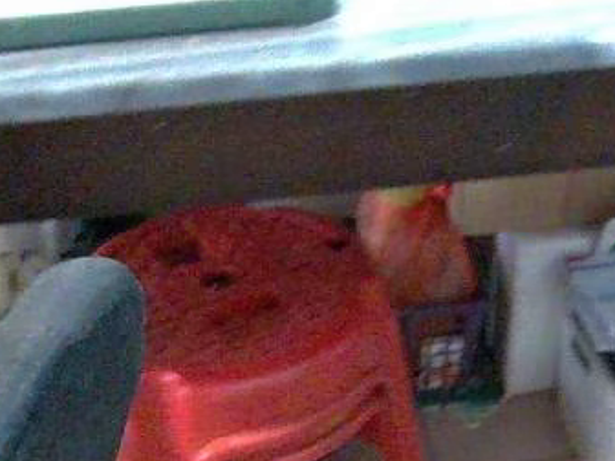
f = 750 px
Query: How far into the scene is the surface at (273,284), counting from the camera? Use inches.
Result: The depth is 25.7 inches.
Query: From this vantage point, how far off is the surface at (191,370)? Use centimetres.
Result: Roughly 58.0 centimetres.
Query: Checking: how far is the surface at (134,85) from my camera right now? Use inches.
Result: 14.5 inches.
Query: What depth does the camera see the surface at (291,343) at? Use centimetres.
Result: I'd estimate 59.0 centimetres.
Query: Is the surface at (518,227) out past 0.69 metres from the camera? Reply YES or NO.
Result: YES
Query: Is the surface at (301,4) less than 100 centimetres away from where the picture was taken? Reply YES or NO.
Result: YES
